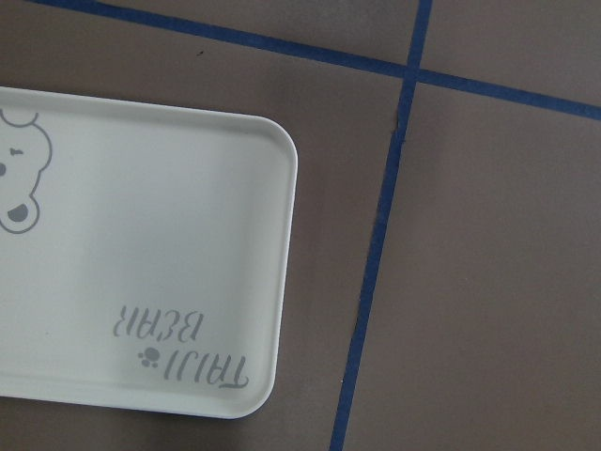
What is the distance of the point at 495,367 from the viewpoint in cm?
33.9

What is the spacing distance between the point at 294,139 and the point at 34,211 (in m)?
0.201

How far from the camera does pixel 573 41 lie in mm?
335

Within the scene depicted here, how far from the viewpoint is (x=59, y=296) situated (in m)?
0.325

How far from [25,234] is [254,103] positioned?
0.196 meters

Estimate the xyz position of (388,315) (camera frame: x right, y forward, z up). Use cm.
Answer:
(6.7, 33.5, -7.0)

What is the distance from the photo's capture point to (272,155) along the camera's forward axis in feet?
1.068

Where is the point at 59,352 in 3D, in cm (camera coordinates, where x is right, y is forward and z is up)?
(-18.2, 32.5, -9.7)

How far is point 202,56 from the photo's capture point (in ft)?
1.068

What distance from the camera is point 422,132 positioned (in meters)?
0.332

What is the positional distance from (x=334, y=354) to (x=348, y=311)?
0.115 feet

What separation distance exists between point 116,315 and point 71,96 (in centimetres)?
16.5

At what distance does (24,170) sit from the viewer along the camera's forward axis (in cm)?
32.1

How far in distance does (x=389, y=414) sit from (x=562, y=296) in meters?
0.165

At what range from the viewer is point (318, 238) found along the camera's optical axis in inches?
13.02

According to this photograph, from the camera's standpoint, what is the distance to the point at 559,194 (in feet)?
1.107

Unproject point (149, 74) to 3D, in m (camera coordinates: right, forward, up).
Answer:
(-0.113, 0.324, 0.112)

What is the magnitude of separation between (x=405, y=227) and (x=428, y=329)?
0.266 feet
